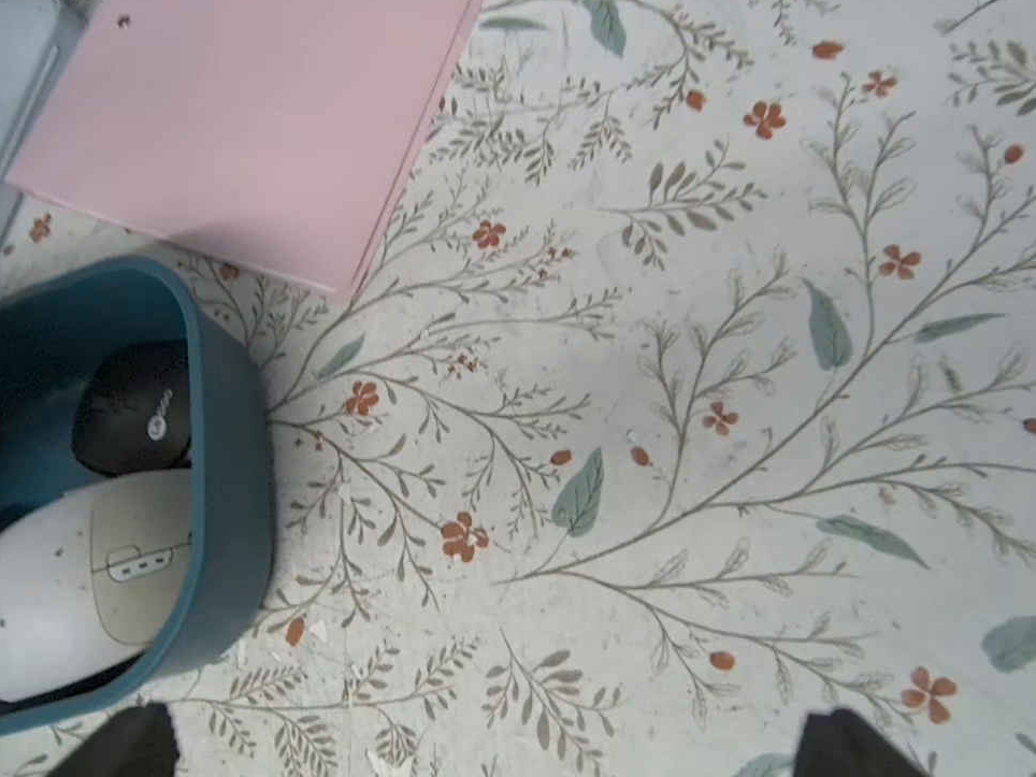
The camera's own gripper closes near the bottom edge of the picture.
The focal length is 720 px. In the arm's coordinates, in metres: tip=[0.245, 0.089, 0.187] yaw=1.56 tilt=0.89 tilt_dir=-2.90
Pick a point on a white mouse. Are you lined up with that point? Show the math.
White mouse: at (61, 594)
Going straight down, the gripper lands at: (646, 688)
Gap right in the picture: about -0.198 m
Gap up in the picture: about 0.028 m
Picture right, in the arm's axes = (cos(yaw), sin(yaw)) = (cos(1.56), sin(1.56)) = (0.011, 1.000)
Picture up, in the arm's axes = (-sin(yaw), cos(yaw)) = (-1.000, 0.011)
Move = gap right * picture right + gap up * picture up = -0.198 * (0.011, 1.000) + 0.028 * (-1.000, 0.011) = (-0.030, -0.198) m
New position = tip + move = (0.245, 0.089) + (-0.030, -0.198) = (0.215, -0.109) m
Distance to move = sqrt((-0.030)^2 + (-0.198)^2) = 0.200 m
Lined up (within 0.02 m)? 0.200 >= 0.02, so no
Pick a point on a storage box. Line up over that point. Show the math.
Storage box: at (228, 484)
Going straight down, the gripper lands at: (646, 688)
Gap right in the picture: about -0.147 m
Gap up in the picture: about 0.065 m
Picture right, in the arm's axes = (cos(yaw), sin(yaw)) = (cos(1.56), sin(1.56)) = (0.011, 1.000)
Picture up, in the arm's axes = (-sin(yaw), cos(yaw)) = (-1.000, 0.011)
Move = gap right * picture right + gap up * picture up = -0.147 * (0.011, 1.000) + 0.065 * (-1.000, 0.011) = (-0.067, -0.146) m
New position = tip + move = (0.245, 0.089) + (-0.067, -0.146) = (0.178, -0.057) m
Distance to move = sqrt((-0.067)^2 + (-0.146)^2) = 0.161 m
Lined up to begin with (within 0.02 m)? 0.161 >= 0.02, so no
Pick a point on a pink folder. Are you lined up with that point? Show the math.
Pink folder: at (273, 27)
Going straight down, the gripper lands at: (646, 688)
Gap right in the picture: about -0.182 m
Gap up in the picture: about 0.314 m
Picture right, in the arm's axes = (cos(yaw), sin(yaw)) = (cos(1.56), sin(1.56)) = (0.011, 1.000)
Picture up, in the arm's axes = (-sin(yaw), cos(yaw)) = (-1.000, 0.011)
Move = gap right * picture right + gap up * picture up = -0.182 * (0.011, 1.000) + 0.314 * (-1.000, 0.011) = (-0.316, -0.179) m
New position = tip + move = (0.245, 0.089) + (-0.316, -0.179) = (-0.071, -0.090) m
Distance to move = sqrt((-0.316)^2 + (-0.179)^2) = 0.363 m
Lined up (within 0.02 m)? 0.363 >= 0.02, so no
